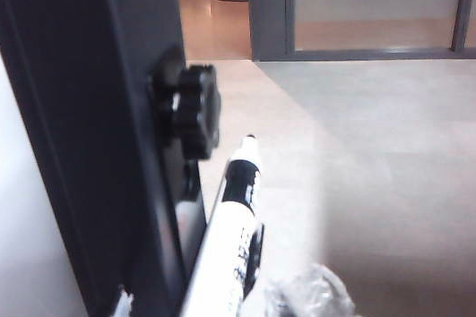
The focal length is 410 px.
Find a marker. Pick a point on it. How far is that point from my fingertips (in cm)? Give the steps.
Where the fingertips would meet: pixel (199, 291), depth ≈ 9.6 cm
Marker: pixel (225, 272), depth ≈ 10.6 cm
Ahead = object depth − fingertip depth = 10.6 − 9.6 = 1.0 cm
Right of the fingertips ≈ 0.6 cm
Down from the fingertips ≈ -0.1 cm
Distance = √(ahead² + right² + down²) = √(1.0² + 0.6² + (-0.1)²) = 1.2 cm
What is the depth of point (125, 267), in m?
0.101
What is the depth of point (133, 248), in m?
0.098
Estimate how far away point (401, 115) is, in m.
1.959
